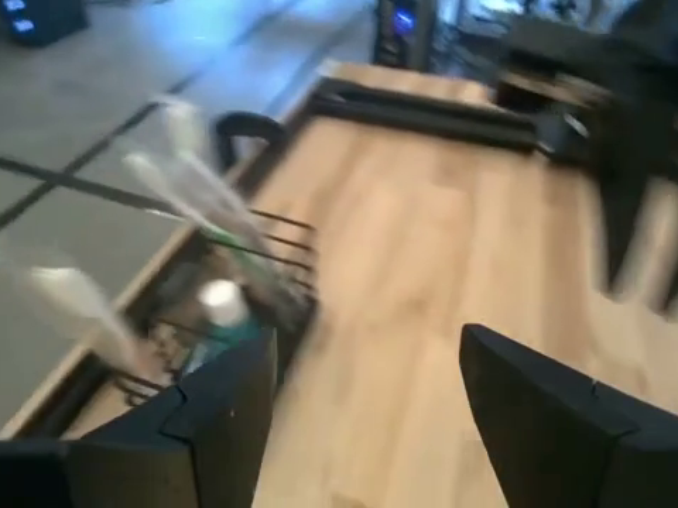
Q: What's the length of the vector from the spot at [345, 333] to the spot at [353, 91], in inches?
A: roughly 16.3 in
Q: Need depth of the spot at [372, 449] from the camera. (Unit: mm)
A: Around 321 mm.
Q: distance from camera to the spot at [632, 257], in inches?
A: About 7.3 in.
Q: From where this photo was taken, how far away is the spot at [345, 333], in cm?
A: Roughly 39.1 cm.
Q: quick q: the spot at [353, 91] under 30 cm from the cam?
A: No.
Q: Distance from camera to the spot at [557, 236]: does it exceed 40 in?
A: No.
